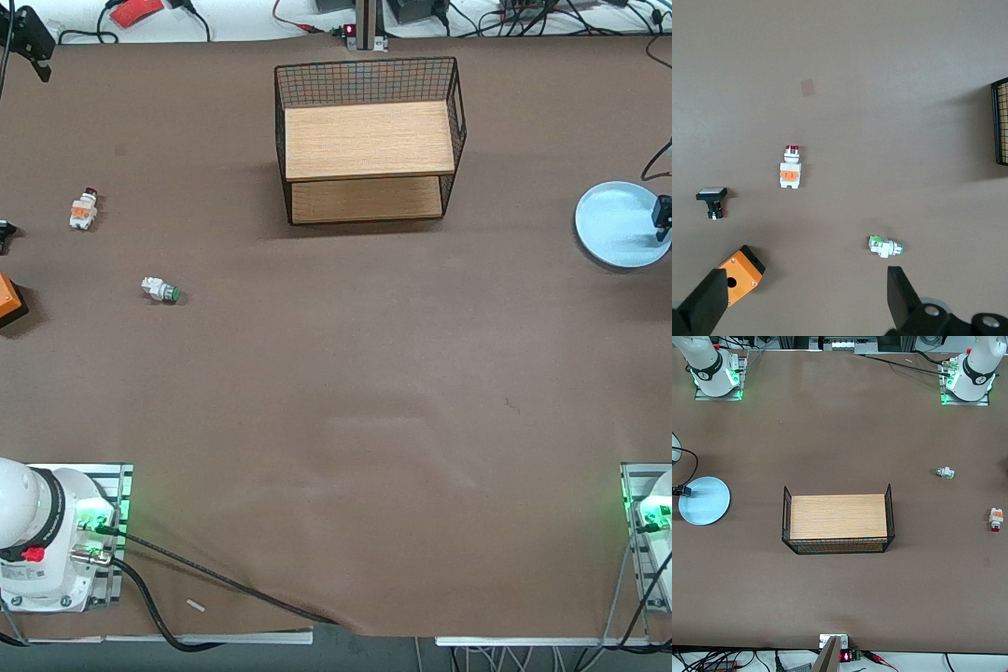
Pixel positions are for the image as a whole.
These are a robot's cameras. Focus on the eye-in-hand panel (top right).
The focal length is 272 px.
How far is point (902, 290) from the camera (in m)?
0.122
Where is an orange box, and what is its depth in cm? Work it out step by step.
Position in the image: (740, 275)
Edges: (725, 260), (750, 291)
Apparent size = sqrt((750 - 725)^2 + (291 - 260)^2) = 40 px
Actual size: about 7.4 cm
Distance from the camera = focal length * actual size / apparent size = 272 * 7.4 / 40 = 50.3 cm
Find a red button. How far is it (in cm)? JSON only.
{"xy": [790, 169], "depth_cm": 52.0}
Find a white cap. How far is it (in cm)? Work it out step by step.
Position in the image: (712, 201)
Edges: (711, 187), (711, 218)
Apparent size = 218 - 187 = 31 px
Actual size: about 6.4 cm
Distance from the camera = focal length * actual size / apparent size = 272 * 6.4 / 31 = 56.2 cm
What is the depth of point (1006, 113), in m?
0.516
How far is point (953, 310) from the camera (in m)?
0.578
